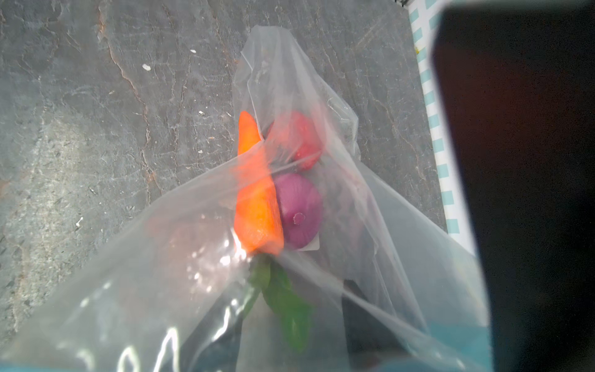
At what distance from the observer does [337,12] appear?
420 mm

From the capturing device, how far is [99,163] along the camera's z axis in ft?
0.670

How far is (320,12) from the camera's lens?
0.396 meters

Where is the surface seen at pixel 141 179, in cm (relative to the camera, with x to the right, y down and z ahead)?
(-15.7, 0.2, 21.7)

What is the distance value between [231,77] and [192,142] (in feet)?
0.346

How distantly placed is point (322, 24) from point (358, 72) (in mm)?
107

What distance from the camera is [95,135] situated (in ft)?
0.679

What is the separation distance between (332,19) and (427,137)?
12.50 inches

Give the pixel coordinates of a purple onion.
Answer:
(301,209)

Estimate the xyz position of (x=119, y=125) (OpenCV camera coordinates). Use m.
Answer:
(-0.181, -0.051, 0.218)

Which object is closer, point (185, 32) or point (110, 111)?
point (110, 111)

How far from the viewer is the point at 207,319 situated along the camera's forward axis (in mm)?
182

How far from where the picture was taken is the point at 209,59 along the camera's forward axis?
0.907 feet

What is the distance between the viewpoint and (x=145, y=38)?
0.245 meters

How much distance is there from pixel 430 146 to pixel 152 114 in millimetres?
534

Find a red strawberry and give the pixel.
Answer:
[296, 135]

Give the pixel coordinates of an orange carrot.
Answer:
(257,206)

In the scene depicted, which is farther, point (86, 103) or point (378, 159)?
point (378, 159)

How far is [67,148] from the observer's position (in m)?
0.196
